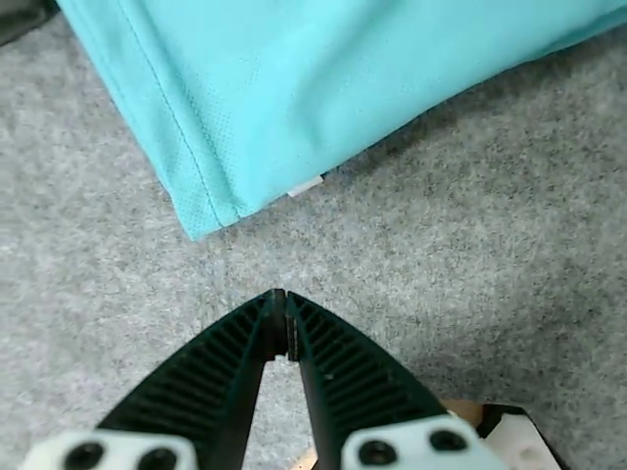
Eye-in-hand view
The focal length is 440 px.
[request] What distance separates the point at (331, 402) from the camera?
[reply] 3.4 in.
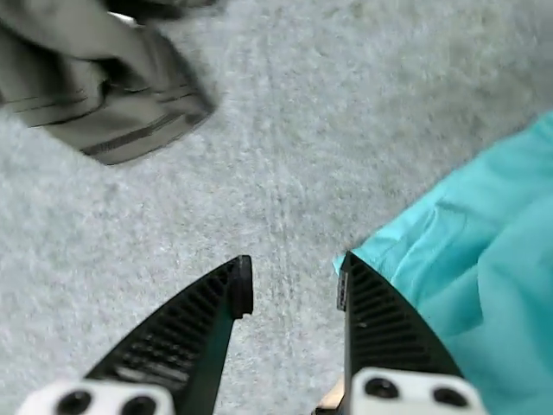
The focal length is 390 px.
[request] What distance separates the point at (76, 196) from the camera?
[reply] 11.8 in.
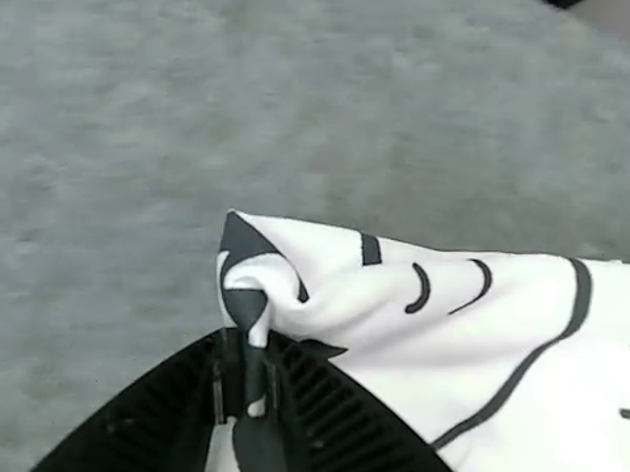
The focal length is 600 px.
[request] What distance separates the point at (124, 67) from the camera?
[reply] 8.4 in.
